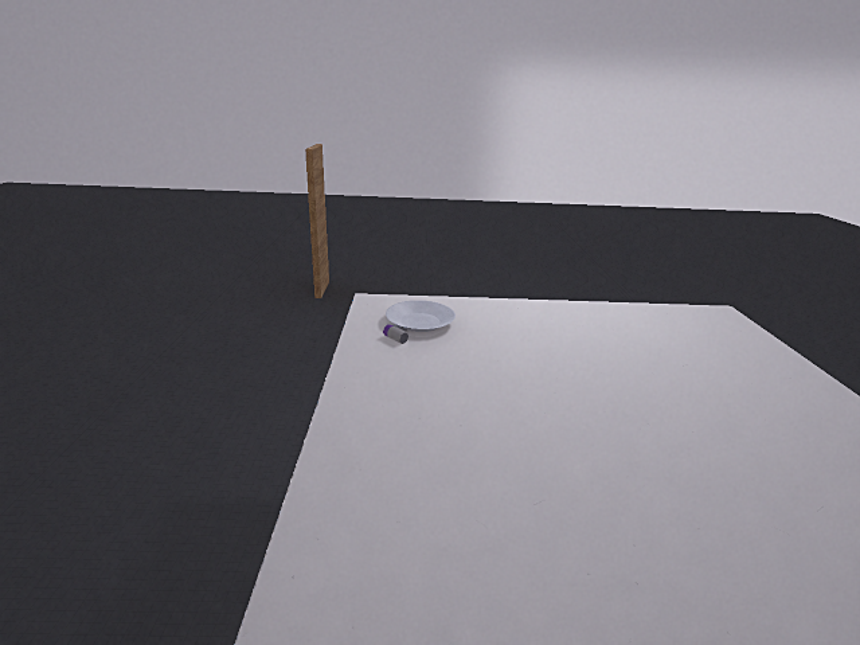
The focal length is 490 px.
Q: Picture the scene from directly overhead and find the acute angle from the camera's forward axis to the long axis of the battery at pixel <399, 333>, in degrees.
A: 48
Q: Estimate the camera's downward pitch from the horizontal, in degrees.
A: 25
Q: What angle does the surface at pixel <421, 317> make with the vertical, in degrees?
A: 88
